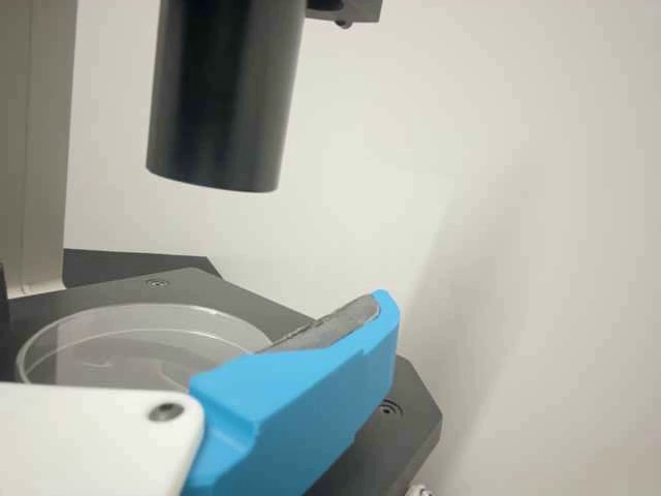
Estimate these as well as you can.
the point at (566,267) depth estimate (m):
0.401
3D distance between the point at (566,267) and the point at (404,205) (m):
0.167
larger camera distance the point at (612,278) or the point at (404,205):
point at (404,205)
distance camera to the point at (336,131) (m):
0.541
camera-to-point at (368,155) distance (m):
0.512
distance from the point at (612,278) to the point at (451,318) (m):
0.148
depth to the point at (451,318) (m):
0.466
